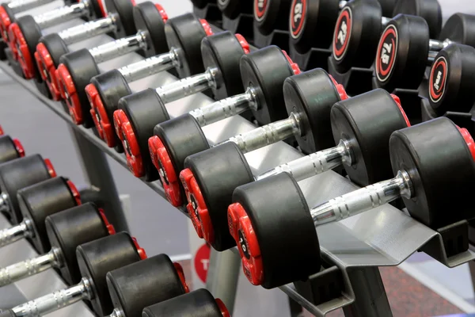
How much extra depth does the dumbbell head seen at (75, 234) have over the black dumbbell seen at (414, 182)? No need to be exact. Spell it out. One foot
Which of the metal rack leg seen at (100, 179) and the spot at (292, 207) is at the greater distance from the camera? The metal rack leg seen at (100, 179)
How far would I have to move to get from the metal rack leg seen at (100, 179) to the red end cap seen at (246, 242) in a straight line? No need to be exact. Spell it out. Three feet
Can you tell me whether the rubber coated weight seen at (279, 231) or the spot at (112, 63) is closer to the camera? The rubber coated weight seen at (279, 231)
